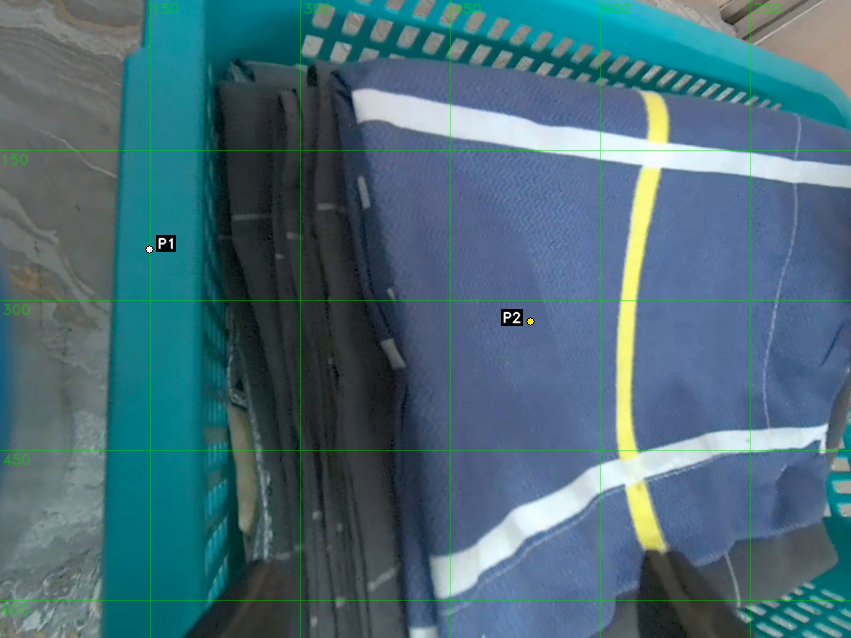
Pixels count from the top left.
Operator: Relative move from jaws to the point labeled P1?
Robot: 6.7 cm left / 3.0 cm up / 4.7 cm forward
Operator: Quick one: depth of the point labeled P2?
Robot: around 17.6 cm
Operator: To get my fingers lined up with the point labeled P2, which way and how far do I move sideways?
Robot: 1.9 cm right
